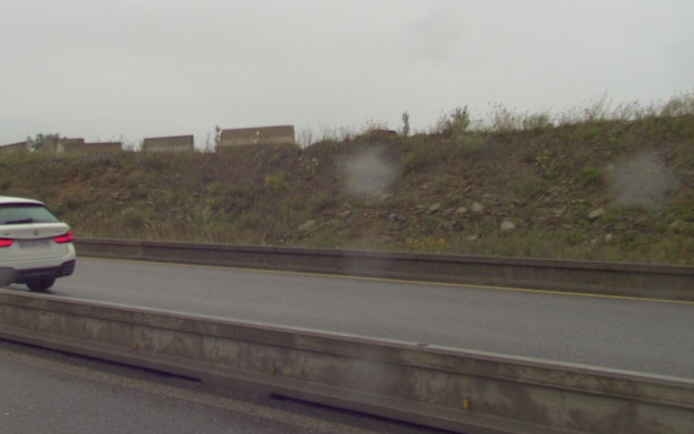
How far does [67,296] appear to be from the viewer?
893cm

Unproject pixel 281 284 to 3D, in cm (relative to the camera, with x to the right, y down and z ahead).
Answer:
(-110, 109, 1272)

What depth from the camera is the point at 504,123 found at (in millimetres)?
24540

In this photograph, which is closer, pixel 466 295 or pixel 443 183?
pixel 466 295

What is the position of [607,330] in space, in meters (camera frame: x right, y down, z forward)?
(2.73, 1.17, 8.90)

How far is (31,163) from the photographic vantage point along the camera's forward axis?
106 ft

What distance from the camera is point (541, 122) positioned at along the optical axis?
23710 mm

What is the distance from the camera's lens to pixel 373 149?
26334 mm

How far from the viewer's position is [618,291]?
1179 centimetres

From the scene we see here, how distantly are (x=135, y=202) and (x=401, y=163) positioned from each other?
10254 millimetres

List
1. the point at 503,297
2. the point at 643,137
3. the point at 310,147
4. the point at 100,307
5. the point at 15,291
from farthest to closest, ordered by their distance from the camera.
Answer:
the point at 310,147 → the point at 643,137 → the point at 503,297 → the point at 100,307 → the point at 15,291

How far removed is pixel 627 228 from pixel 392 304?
10.1 meters

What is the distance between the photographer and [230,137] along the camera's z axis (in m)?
31.6

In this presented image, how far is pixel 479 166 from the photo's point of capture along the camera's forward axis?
23.2 metres

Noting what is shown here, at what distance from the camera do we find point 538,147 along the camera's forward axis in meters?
22.9

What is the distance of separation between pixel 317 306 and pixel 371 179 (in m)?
14.7

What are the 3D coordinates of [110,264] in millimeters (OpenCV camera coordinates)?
(-2968, 594, 9368)

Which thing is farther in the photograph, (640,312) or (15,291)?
(640,312)

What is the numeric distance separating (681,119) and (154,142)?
21.9 metres

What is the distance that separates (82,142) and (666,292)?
3449 cm

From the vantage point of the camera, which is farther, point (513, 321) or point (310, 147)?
point (310, 147)

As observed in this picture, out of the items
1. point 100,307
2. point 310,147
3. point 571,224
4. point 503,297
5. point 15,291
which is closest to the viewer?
point 15,291

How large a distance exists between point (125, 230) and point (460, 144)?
15.7m
